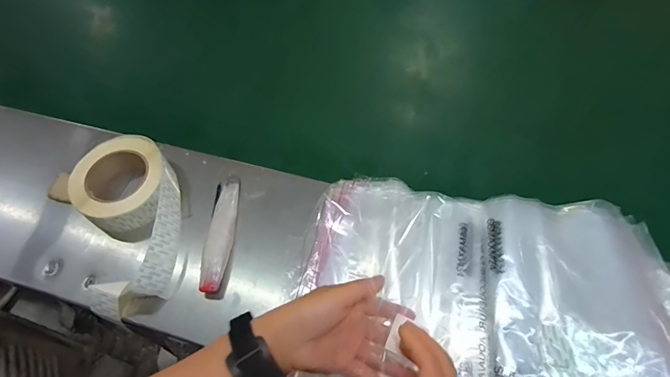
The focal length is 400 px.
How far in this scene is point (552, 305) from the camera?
416mm

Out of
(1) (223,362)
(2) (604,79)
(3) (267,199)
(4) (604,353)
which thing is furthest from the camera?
(2) (604,79)

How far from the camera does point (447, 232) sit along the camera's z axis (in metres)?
0.47

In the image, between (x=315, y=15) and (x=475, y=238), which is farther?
(x=315, y=15)

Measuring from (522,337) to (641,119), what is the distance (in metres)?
0.52

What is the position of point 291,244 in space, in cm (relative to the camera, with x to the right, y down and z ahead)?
(-5.5, 7.0, 49.5)

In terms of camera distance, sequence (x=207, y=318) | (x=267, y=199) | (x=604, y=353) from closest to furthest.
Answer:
(x=604, y=353), (x=207, y=318), (x=267, y=199)

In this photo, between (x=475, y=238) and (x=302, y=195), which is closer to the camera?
(x=475, y=238)

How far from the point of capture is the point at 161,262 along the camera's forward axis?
17.81 inches

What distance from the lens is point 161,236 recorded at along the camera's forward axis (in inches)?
18.03

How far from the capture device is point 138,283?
1.419 feet

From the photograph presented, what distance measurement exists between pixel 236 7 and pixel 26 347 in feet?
2.95

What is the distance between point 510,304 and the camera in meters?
0.42

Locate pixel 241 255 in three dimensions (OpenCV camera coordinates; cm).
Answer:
(-11.8, 8.4, 49.3)

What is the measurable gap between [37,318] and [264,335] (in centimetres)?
127.4

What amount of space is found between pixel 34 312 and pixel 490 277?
1387 mm

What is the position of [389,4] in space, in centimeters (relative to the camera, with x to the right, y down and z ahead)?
(10.7, -36.8, 80.4)

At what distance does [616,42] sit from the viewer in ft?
2.44

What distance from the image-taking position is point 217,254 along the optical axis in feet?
1.55

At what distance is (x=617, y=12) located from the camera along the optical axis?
2.499 feet

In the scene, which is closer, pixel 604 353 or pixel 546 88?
pixel 604 353

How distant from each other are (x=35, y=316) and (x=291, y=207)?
1.18m

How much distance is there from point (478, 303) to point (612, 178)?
42.4cm
